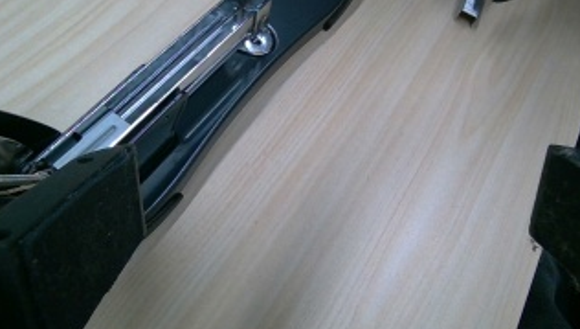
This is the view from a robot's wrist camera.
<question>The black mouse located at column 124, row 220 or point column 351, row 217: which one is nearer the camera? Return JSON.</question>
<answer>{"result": null}</answer>
